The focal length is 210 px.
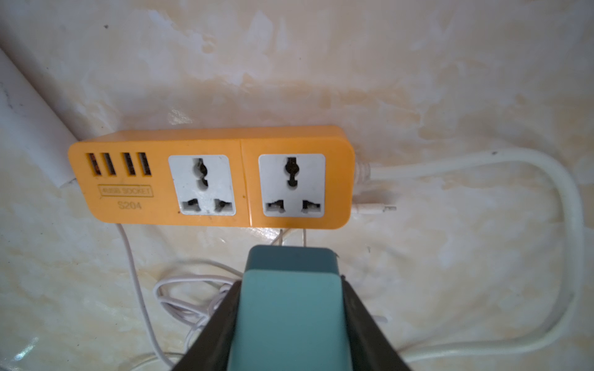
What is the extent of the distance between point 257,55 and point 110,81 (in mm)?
93

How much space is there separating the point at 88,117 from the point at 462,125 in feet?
0.757

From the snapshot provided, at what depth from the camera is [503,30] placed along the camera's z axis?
10.1 centimetres

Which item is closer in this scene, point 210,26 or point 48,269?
point 210,26

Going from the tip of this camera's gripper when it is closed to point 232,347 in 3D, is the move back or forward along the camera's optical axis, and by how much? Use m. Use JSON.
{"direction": "back", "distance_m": 0.021}

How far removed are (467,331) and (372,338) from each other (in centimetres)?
17.2

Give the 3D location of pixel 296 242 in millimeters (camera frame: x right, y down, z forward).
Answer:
(4, 45, 155)

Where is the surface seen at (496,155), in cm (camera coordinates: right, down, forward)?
(12.0, -1.2, 12.1)

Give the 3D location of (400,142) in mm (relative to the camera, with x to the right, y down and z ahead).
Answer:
(66, -19, 124)

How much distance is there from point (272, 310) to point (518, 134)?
15.6 centimetres

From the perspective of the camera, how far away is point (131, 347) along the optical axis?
0.223 m

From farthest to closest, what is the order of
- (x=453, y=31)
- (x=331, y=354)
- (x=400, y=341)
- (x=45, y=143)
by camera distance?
(x=400, y=341), (x=45, y=143), (x=453, y=31), (x=331, y=354)

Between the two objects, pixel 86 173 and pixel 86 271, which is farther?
pixel 86 271

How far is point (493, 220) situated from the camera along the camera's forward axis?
13.5 cm

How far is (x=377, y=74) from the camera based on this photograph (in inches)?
4.42

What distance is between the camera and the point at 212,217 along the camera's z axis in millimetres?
117

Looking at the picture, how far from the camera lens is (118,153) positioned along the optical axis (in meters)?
0.108

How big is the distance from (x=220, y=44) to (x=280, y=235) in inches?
4.66

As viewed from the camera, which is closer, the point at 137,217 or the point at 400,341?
the point at 137,217

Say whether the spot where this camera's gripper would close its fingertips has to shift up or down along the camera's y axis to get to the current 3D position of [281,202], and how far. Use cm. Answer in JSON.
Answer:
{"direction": "up", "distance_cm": 3.8}

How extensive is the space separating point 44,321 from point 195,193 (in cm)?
27.6

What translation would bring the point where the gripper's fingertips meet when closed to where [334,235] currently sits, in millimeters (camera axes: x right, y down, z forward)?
(31, -12, 55)

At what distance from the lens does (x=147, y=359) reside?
22.9 cm

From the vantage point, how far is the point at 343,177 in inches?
4.04

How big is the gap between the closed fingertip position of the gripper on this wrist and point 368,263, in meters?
0.085

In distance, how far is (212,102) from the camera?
126 mm

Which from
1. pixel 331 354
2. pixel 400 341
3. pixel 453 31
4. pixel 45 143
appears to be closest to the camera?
pixel 331 354
